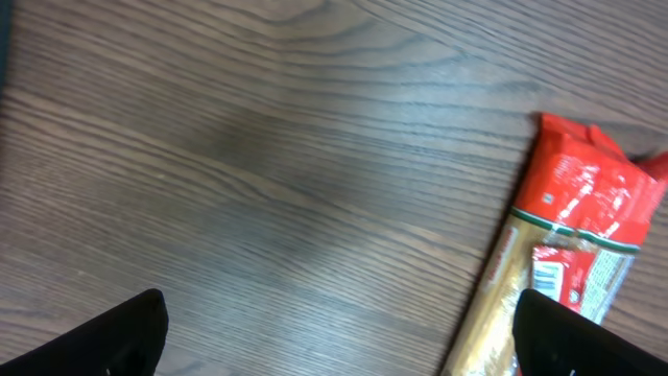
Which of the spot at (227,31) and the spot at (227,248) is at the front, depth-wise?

The spot at (227,31).

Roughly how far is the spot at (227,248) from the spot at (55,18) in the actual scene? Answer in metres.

0.185 m.

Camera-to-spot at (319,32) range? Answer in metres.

0.216 m.

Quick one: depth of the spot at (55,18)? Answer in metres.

0.214 m.

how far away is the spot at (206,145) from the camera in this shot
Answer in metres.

0.232 m.

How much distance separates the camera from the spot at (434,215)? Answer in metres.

0.243 m.

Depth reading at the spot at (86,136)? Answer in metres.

0.231 m.

